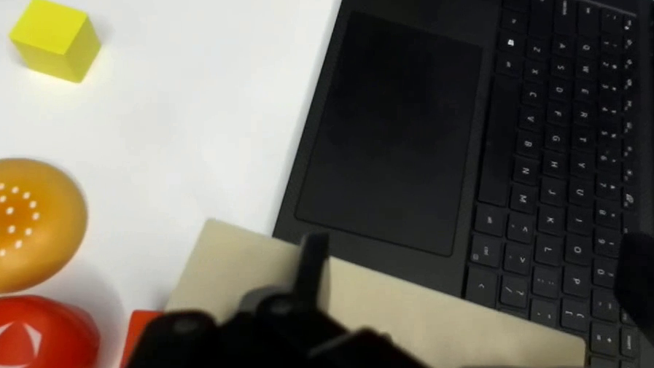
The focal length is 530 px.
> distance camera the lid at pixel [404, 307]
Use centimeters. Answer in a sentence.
The distance from the camera to the lid at pixel [404, 307] is 16.0 cm.
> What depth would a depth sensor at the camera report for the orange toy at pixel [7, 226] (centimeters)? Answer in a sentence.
Seen from the camera, the orange toy at pixel [7, 226] lies at a depth of 26.8 cm.
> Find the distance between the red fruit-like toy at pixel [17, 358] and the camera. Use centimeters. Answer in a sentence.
Seen from the camera, the red fruit-like toy at pixel [17, 358] lies at a depth of 22.2 cm.
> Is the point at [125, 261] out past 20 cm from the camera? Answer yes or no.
Yes
